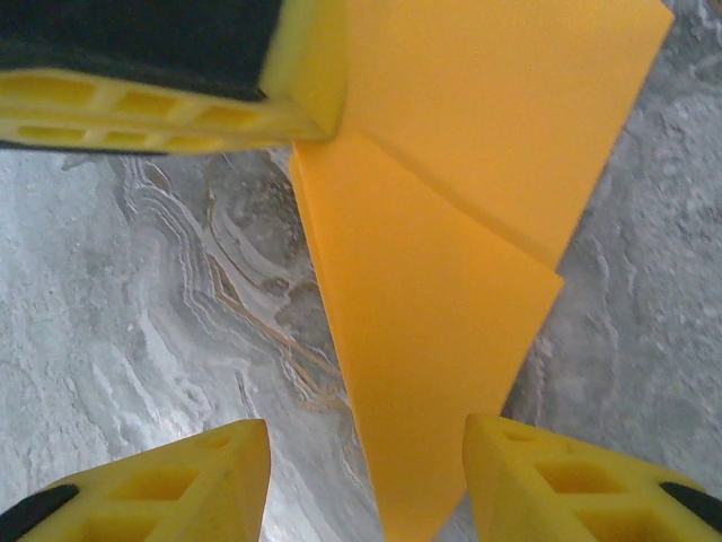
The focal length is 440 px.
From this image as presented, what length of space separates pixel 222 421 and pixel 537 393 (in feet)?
0.337

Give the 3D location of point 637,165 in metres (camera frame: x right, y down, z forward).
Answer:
(0.089, -0.034, 0.140)

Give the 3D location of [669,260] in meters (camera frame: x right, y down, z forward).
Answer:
(0.094, -0.003, 0.134)

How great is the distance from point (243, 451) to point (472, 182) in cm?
7.8

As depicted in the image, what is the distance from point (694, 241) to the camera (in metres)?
0.134

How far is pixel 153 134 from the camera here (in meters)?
0.079

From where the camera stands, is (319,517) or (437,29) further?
(319,517)

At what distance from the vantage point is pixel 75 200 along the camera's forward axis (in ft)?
0.566

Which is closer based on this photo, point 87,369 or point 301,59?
point 301,59

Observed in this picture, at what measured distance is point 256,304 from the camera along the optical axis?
0.153 metres

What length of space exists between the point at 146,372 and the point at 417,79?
0.132m

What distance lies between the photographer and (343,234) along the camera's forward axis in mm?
101

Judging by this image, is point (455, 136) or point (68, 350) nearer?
point (455, 136)

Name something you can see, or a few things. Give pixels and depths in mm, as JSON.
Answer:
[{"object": "paper", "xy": [440, 339], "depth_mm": 103}]

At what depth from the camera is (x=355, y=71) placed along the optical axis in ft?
0.356

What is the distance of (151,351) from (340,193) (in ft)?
0.330

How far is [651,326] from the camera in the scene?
0.433 ft

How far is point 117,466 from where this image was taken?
2.78 inches
